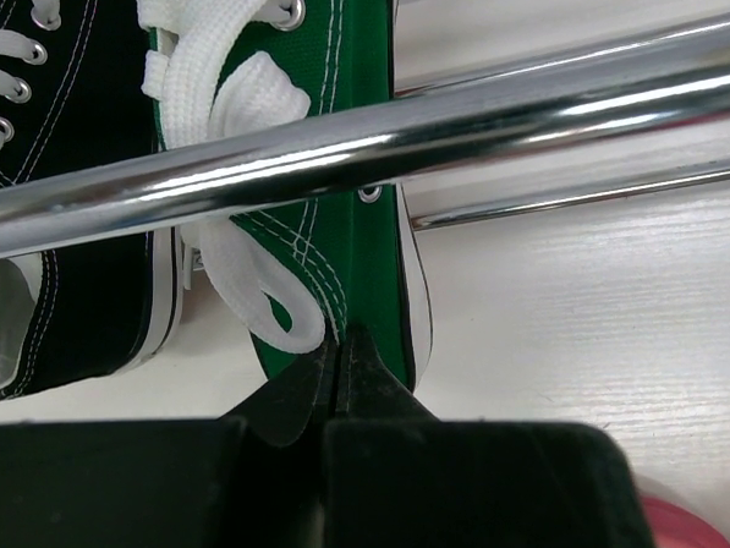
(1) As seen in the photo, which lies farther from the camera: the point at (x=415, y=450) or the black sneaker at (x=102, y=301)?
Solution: Farther: the black sneaker at (x=102, y=301)
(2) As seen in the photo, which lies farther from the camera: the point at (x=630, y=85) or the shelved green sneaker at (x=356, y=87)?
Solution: Farther: the shelved green sneaker at (x=356, y=87)
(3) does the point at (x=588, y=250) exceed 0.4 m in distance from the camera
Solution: No.
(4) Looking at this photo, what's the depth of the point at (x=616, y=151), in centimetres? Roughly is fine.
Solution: Close to 23 cm.
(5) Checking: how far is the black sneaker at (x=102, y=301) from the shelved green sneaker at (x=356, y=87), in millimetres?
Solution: I get 140 mm.
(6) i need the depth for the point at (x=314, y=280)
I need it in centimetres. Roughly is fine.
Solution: Maybe 13 cm.
